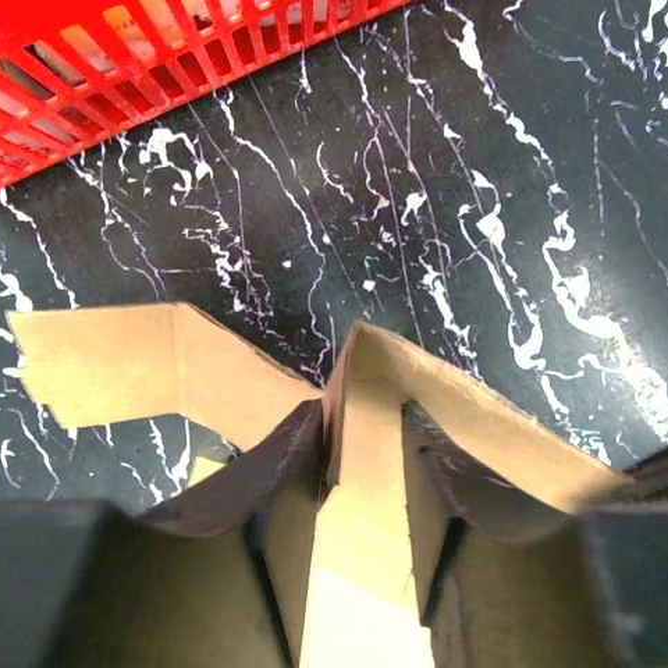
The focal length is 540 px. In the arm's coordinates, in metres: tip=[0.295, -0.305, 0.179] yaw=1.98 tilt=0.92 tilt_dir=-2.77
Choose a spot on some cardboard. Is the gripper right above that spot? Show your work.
Cardboard: at (361, 553)
Spot straight below the gripper: (360, 407)
Gap right in the picture ≈ 0.007 m
Gap up in the picture ≈ -0.087 m
Picture right, in the arm's axes = (cos(yaw), sin(yaw)) = (cos(1.98), sin(1.98)) = (-0.398, 0.917)
Picture up, in the arm's axes = (-sin(yaw), cos(yaw)) = (-0.917, -0.398)
Move = gap right · picture right + gap up · picture up = 0.007 · (-0.398, 0.917) + (-0.087) · (-0.917, -0.398) = (0.077, 0.041) m
Target = tip + move = (0.295, -0.305) + (0.077, 0.041) = (0.372, -0.264) m
Length of the move = √(0.077² + 0.041²) = 0.087 m
Lined up (within 0.02 m)? 0.087 ≥ 0.02, so no
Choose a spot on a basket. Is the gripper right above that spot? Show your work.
Basket: at (29, 82)
Spot straight below the gripper: (360, 407)
Gap right in the picture ≈ -0.145 m
Gap up in the picture ≈ 0.136 m
Picture right, in the arm's axes = (cos(yaw), sin(yaw)) = (cos(1.98), sin(1.98)) = (-0.398, 0.917)
Picture up, in the arm's axes = (-sin(yaw), cos(yaw)) = (-0.917, -0.398)
Move = gap right · picture right + gap up · picture up = -0.145 · (-0.398, 0.917) + 0.136 · (-0.917, -0.398) = (-0.067, -0.187) m
Target = tip + move = (0.295, -0.305) + (-0.067, -0.187) = (0.228, -0.492) m
Length of the move = √((-0.067)² + (-0.187)²) = 0.199 m
Lined up (within 0.02 m)? 0.199 ≥ 0.02, so no
